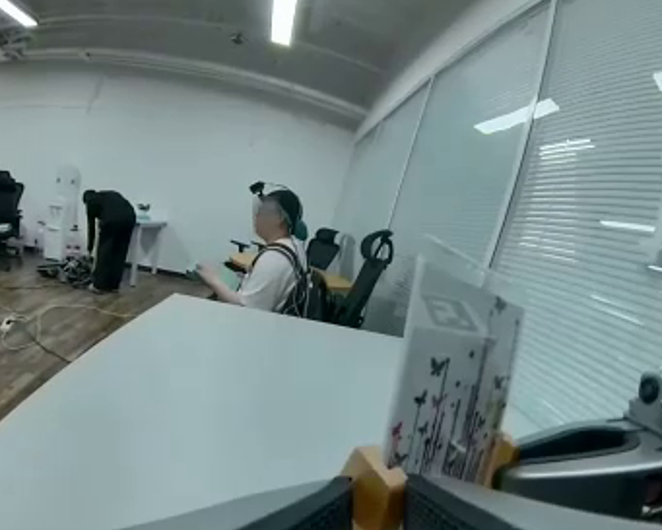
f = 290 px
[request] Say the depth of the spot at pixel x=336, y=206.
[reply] 14.4ft
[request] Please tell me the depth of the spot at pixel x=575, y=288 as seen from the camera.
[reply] 2.1ft
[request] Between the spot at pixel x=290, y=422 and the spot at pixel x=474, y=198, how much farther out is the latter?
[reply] 2.5ft
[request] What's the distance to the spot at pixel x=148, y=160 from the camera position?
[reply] 12.9ft
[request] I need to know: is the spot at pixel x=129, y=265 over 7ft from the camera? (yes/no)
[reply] Yes
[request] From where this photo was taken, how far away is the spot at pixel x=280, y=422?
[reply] 1.5ft
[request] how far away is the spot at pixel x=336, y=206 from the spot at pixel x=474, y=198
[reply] 10.8ft
